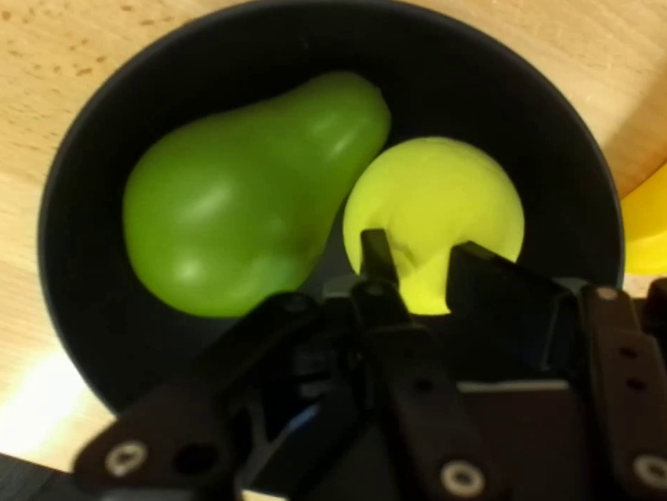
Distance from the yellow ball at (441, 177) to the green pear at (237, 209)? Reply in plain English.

Close to 0.067 m.

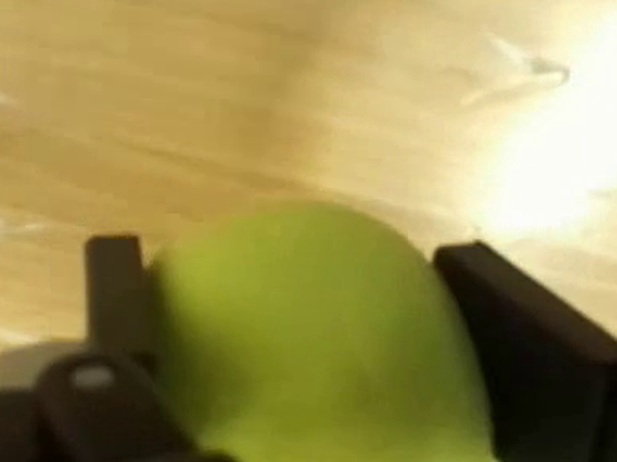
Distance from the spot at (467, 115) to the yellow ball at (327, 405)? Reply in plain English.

Close to 0.079 m.

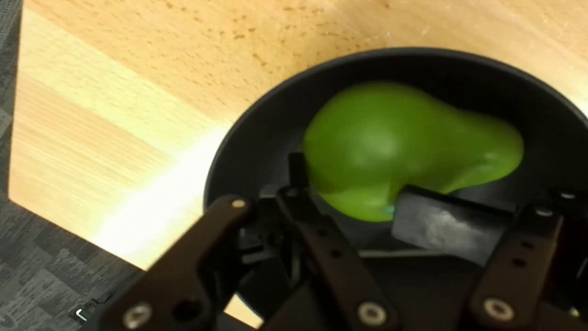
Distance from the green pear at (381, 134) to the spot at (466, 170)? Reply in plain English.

Close to 0.042 m.

